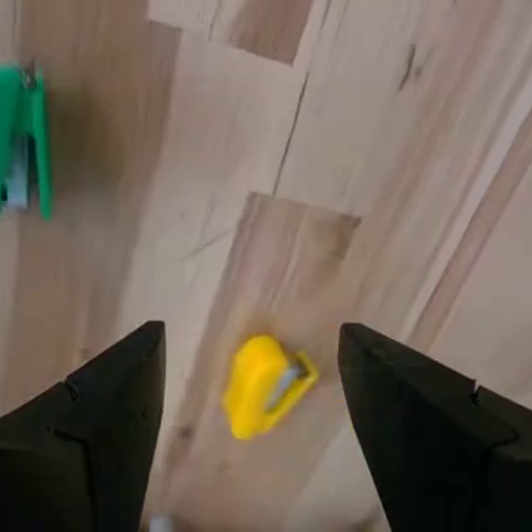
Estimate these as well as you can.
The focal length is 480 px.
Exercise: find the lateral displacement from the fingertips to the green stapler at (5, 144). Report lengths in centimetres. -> Left 6.2 centimetres.
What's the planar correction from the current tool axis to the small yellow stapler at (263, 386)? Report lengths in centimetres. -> Right 0.9 centimetres, down 4.5 centimetres.
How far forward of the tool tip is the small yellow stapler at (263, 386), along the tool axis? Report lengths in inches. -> 2.2 inches.
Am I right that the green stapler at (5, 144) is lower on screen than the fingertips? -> No.
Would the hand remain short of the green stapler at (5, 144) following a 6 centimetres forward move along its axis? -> No.
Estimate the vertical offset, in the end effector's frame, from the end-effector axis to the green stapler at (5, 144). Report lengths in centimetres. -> Up 4.4 centimetres.
